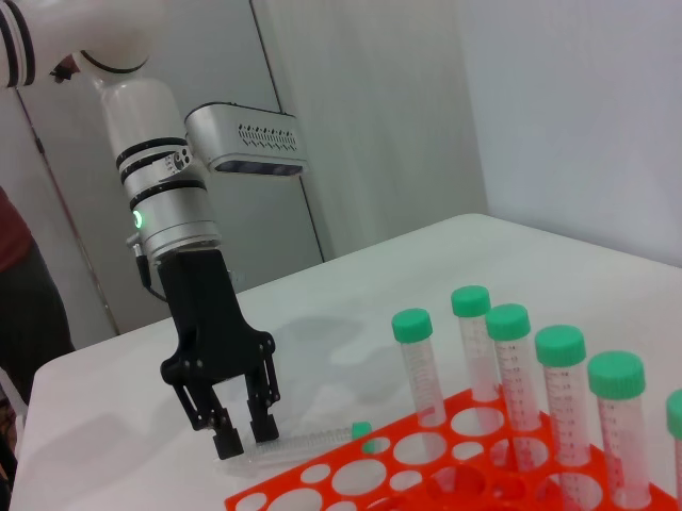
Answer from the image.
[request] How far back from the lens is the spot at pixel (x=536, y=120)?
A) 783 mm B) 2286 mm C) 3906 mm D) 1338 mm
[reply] A)
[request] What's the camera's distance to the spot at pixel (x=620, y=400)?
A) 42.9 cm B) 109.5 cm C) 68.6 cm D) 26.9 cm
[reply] D)
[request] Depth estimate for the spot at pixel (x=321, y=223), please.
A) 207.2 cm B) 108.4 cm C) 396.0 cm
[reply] A)
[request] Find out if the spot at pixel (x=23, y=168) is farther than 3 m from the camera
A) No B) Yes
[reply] A)
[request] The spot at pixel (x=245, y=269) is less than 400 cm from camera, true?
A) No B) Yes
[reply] B)
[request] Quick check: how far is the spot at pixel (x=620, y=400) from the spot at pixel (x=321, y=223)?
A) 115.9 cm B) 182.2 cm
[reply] B)
